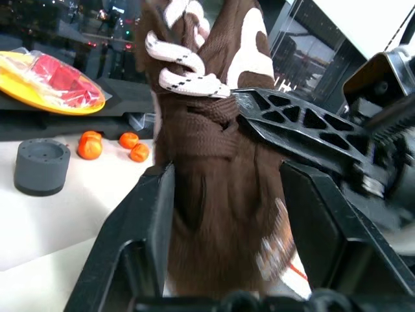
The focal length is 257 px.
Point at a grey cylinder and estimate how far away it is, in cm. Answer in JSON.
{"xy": [42, 166], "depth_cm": 32.6}
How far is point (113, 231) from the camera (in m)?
0.063
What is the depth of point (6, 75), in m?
0.377
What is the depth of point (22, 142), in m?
0.342
